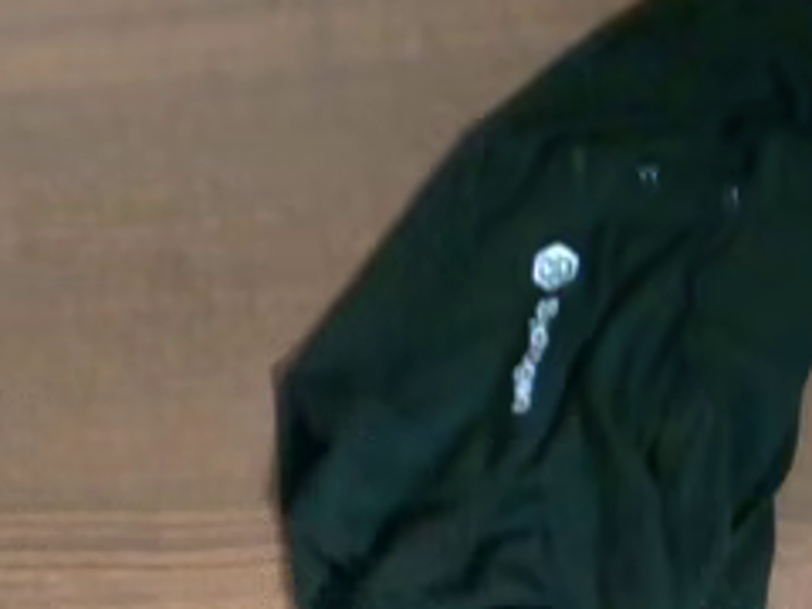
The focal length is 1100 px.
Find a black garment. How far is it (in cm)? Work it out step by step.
Location: (549, 370)
Opposite edges: (306, 343), (789, 464)
Apparent span = √((789 - 306)² + (464 - 343)²) = 498 px
Physical span ≈ 23.8 cm
Distance from the camera = focal length · physical span / apparent span = 1100 · 23.8 / 498 = 52.6 cm
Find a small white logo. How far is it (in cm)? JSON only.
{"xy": [556, 265], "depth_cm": 55.5}
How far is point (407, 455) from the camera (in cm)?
52.5
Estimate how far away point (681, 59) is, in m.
0.59
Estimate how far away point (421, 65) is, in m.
0.61
